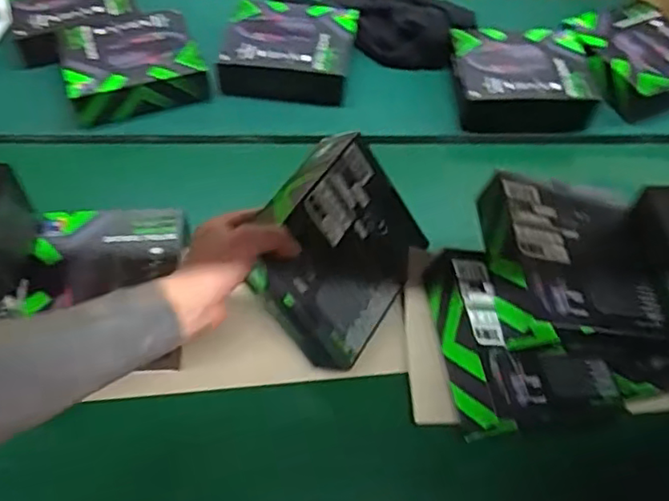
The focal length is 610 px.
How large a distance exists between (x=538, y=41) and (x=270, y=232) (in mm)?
586

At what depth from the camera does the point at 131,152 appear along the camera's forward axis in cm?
84.9

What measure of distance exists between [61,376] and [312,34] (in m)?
0.618

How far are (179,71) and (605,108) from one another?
1.893 feet

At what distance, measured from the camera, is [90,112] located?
82.4 centimetres

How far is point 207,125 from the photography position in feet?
2.780

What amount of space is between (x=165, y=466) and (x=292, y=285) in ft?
0.795

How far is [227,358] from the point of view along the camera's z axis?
656mm

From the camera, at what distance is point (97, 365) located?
0.445 meters

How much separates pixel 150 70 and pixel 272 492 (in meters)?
0.557

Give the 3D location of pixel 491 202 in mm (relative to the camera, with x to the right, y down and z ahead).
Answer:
(164, -50, 643)

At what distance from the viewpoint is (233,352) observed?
0.657m

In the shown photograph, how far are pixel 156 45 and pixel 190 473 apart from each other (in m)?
0.576

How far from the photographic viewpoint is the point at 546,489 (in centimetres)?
58.2

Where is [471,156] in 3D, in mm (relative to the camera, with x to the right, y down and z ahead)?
(192, -132, 863)

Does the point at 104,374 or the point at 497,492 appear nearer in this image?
the point at 104,374

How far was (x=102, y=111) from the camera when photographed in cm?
82.5

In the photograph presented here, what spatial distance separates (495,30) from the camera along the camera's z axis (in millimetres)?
896

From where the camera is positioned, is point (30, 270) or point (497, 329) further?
point (30, 270)

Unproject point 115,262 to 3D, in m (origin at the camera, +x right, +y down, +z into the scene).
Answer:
(-0.237, 0.013, 0.663)

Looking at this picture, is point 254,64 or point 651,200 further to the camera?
point 254,64

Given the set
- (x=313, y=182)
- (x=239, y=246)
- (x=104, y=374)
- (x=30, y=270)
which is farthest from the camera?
(x=30, y=270)

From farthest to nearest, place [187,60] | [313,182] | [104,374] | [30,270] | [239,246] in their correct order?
1. [187,60]
2. [30,270]
3. [313,182]
4. [239,246]
5. [104,374]
